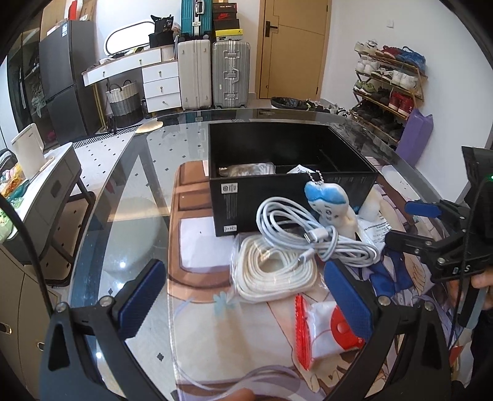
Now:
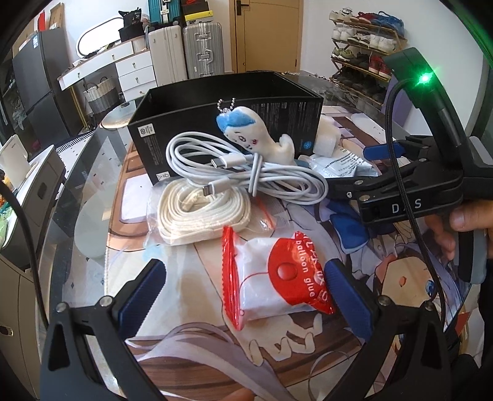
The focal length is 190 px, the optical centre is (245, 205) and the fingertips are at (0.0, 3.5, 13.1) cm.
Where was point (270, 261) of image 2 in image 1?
[332, 320]
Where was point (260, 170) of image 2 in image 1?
[336, 243]
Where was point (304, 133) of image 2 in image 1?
[356, 199]
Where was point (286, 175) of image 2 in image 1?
[354, 249]
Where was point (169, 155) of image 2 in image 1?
[261, 219]
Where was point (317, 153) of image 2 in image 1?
[359, 215]
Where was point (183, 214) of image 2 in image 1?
[263, 275]
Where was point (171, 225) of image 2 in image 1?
[253, 284]
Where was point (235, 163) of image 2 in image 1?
[321, 237]
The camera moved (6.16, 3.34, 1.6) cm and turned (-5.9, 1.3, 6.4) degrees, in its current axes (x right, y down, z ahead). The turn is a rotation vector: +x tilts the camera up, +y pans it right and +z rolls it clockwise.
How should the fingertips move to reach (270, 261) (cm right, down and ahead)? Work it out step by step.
Same point in image 1: (332, 320)
Lens distortion: too large to triangulate
Depth: about 10.6 cm
Right of the camera: about 1.5 cm
Down from the camera: about 3.3 cm
From the fingertips = (right, down, depth) - fingertips = (1.5, 3.3, 10.6) - (0.0, 3.5, 13.1) = (1.5, -0.2, -2.5) cm
Is that point where the fingertips would close? yes
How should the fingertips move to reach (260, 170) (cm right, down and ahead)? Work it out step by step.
Same point in image 1: (336, 243)
Lens distortion: too large to triangulate
Depth: about 13.0 cm
Right of the camera = (x - centre x) * depth / focal length = (260 - 245) * 13.0 / 190 = 1.0 cm
Down from the camera = (y - centre y) * depth / focal length = (170 - 205) * 13.0 / 190 = -2.4 cm
From the fingertips = (right, down, depth) - fingertips = (1.0, -2.4, 13.0) - (0.0, 3.5, 13.1) = (1.0, -5.9, -0.1) cm
Is that point where the fingertips would close? no
